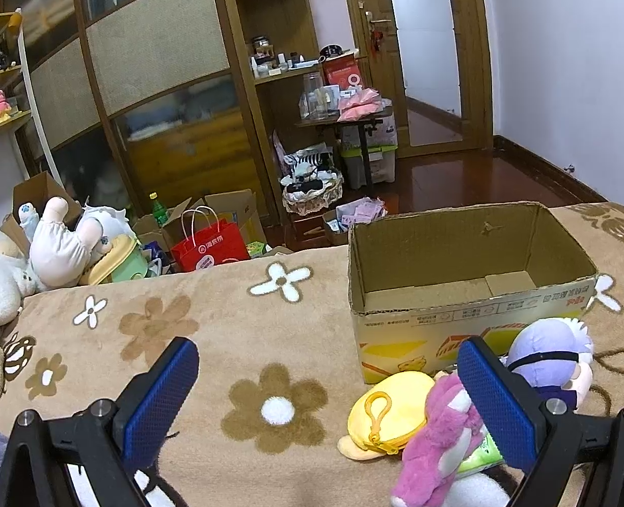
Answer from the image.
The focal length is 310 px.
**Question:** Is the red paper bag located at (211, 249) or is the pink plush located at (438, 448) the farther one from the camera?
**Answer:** The red paper bag.

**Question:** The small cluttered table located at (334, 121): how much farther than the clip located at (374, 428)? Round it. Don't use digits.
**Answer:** Eighty-nine centimetres.

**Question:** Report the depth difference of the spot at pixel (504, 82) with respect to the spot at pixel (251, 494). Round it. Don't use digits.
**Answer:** One hundred thirty-five centimetres.

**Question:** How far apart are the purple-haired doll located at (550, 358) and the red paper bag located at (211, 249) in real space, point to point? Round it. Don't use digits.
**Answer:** Ninety-six centimetres.

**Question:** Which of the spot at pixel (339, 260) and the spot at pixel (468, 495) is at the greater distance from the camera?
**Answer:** The spot at pixel (339, 260).

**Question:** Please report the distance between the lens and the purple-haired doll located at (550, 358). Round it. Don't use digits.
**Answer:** Seventeen centimetres.

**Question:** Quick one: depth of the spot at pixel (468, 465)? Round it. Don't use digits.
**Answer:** Eighteen centimetres.

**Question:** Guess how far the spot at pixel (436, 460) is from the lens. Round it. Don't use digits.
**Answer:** Seventeen centimetres.

